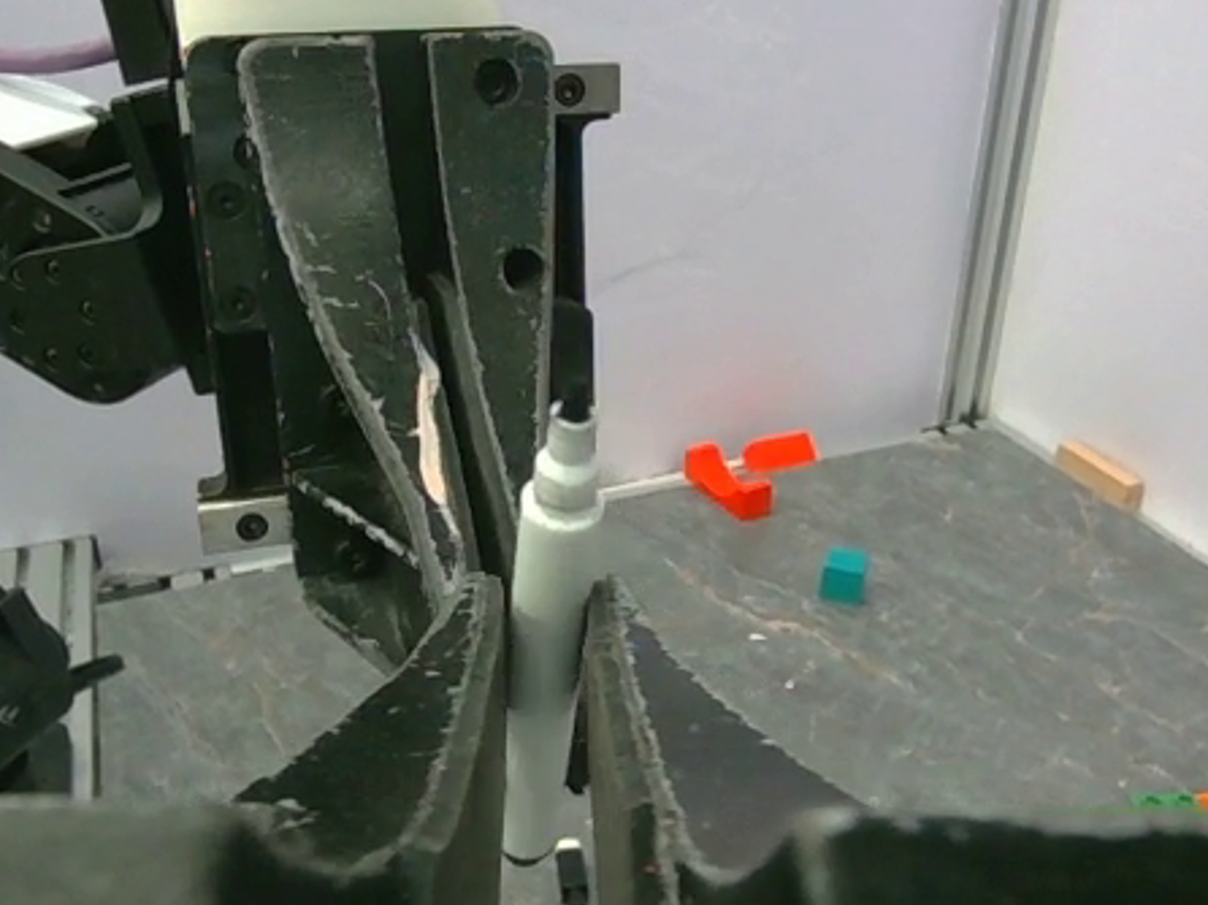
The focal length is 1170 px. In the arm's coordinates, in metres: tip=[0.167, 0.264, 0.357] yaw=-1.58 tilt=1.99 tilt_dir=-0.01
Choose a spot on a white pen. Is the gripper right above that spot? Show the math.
White pen: at (562, 502)
Going straight down, the gripper lands: below the picture
Offset right in the picture ~ 0.002 m
Offset up in the picture ~ -0.018 m (measured in the arm's xy plane; from this camera angle, the point appears above the landing spot)
Picture right, in the arm's axes = (cos(yaw), sin(yaw)) = (cos(-1.58), sin(-1.58)) = (-0.009, -1.000)
Picture up, in the arm's axes = (-sin(yaw), cos(yaw)) = (1.000, -0.009)
Move = offset right * picture right + offset up * picture up = 0.002 * (-0.009, -1.000) + (-0.018) * (1.000, -0.009) = (-0.018, -0.002) m
Goal = tip + move = (0.167, 0.264) + (-0.018, -0.002) = (0.149, 0.262) m
Distance to move = sqrt((-0.018)**2 + (-0.002)**2) = 0.018 m
Lined up (within 0.02 m)? 0.018 < 0.02, so yes
